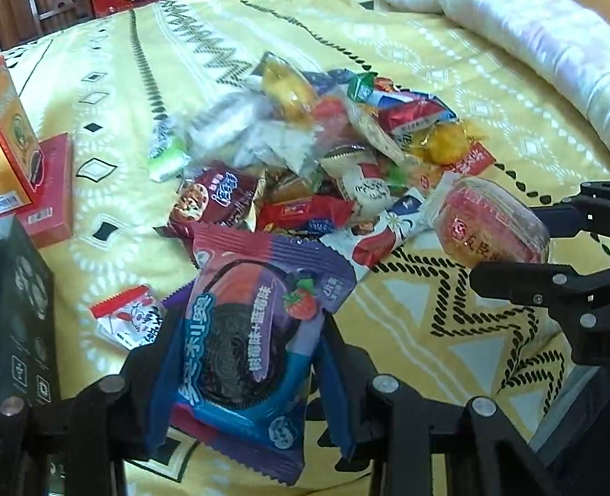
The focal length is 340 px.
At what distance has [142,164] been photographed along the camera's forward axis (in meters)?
0.320

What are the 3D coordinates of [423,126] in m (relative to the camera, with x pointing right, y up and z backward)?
(0.119, 0.115, -0.307)

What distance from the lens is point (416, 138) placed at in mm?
314

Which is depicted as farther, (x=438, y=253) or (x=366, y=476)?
(x=438, y=253)

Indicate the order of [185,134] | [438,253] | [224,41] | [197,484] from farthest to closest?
[224,41], [185,134], [438,253], [197,484]

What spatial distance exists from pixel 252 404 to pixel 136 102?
0.443m

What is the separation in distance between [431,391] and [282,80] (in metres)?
0.257

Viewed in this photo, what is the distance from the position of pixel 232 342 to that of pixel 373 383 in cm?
4.6

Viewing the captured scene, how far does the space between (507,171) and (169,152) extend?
37.2cm

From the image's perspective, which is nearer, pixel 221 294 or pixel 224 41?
pixel 221 294

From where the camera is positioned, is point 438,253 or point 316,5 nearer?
point 438,253

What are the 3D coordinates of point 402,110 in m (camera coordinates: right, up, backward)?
(0.099, 0.130, -0.307)

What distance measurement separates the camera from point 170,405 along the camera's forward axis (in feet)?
0.269

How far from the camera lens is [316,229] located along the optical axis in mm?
255

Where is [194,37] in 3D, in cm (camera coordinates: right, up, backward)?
(-20.8, 43.0, -57.4)

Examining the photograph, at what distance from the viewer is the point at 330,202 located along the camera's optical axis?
25.2 centimetres

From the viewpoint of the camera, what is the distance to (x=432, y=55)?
51.2cm

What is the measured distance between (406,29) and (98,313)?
0.681 meters

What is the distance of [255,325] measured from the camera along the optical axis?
105 millimetres

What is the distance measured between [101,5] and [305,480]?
178.1 centimetres

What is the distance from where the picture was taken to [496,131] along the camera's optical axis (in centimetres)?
39.7

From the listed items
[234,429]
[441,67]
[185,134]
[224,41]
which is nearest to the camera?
[234,429]

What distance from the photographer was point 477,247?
15.2 centimetres
